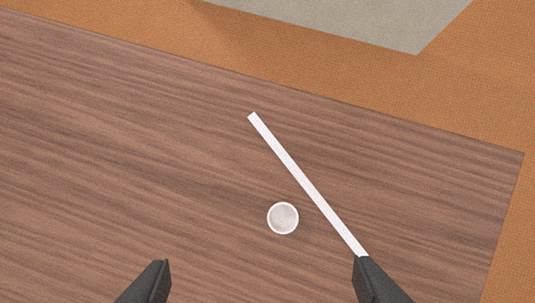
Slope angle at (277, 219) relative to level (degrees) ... 0
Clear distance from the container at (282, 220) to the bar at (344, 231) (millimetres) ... 22
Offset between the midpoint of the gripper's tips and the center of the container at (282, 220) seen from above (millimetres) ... 24
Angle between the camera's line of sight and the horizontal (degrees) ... 83
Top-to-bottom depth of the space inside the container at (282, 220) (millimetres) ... 14
